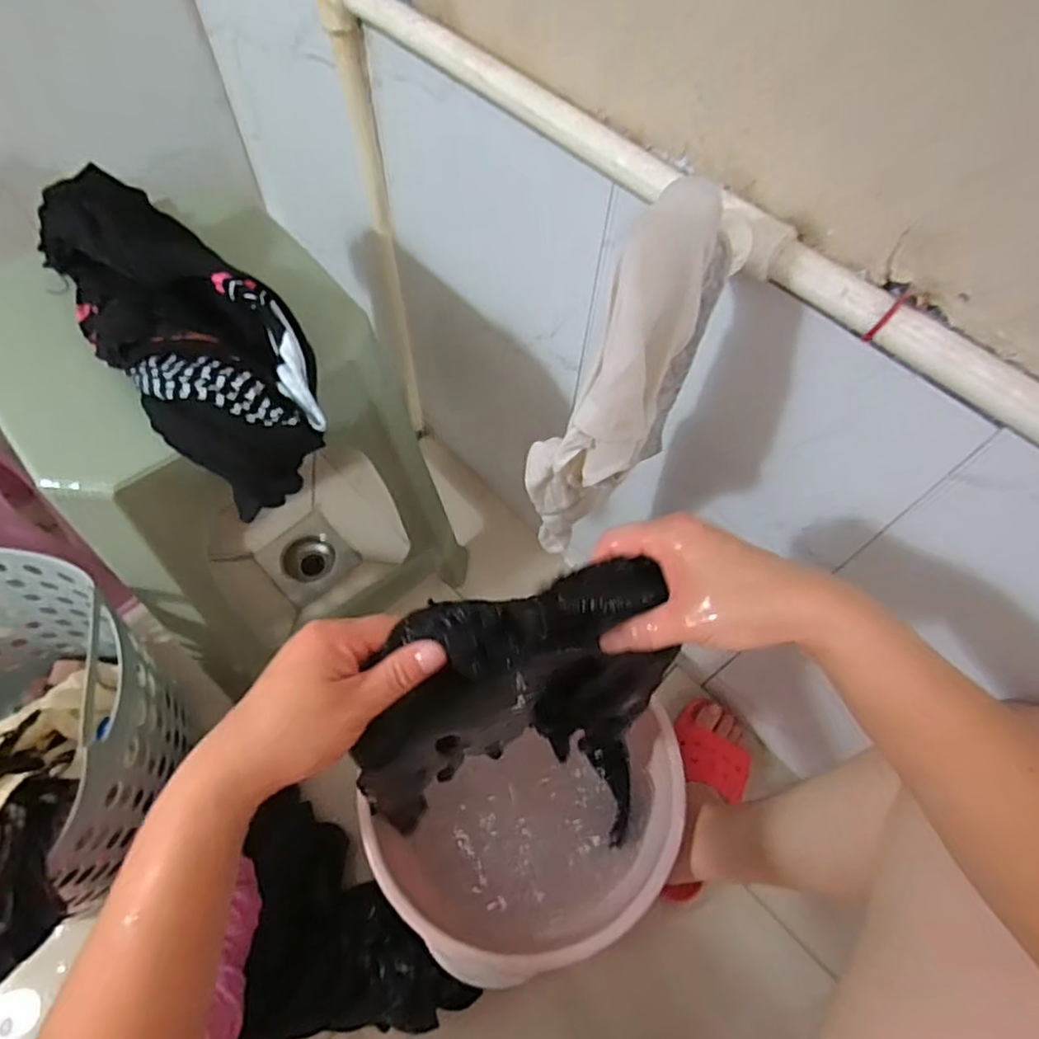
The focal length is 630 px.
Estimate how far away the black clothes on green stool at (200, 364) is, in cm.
50.0
